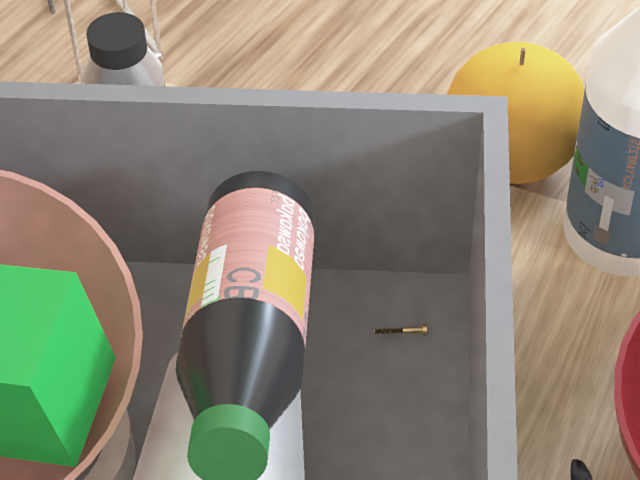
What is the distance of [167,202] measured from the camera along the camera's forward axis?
0.727 metres

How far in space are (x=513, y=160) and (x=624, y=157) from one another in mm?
78

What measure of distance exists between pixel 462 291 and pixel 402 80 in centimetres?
16.5

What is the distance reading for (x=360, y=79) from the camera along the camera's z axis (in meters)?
0.859

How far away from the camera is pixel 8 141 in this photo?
70.1 cm

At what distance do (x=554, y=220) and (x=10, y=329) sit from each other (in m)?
0.339

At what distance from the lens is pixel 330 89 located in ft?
2.802

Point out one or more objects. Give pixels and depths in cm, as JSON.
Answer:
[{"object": "bolt", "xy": [404, 330], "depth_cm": 72.7}]

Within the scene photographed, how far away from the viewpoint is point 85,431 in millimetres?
585

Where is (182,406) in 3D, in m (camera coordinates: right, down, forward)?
(-0.058, 0.071, 0.616)

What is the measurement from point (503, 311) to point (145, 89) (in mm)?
206

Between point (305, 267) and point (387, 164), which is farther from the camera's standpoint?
point (387, 164)

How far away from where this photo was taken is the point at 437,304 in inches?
29.22

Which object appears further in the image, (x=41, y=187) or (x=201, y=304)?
(x=41, y=187)

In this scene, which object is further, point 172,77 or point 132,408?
point 172,77

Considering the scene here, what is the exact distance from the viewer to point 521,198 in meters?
0.793

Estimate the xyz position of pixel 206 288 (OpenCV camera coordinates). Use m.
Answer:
(-0.046, 0.020, 0.593)

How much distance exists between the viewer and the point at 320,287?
0.751 m
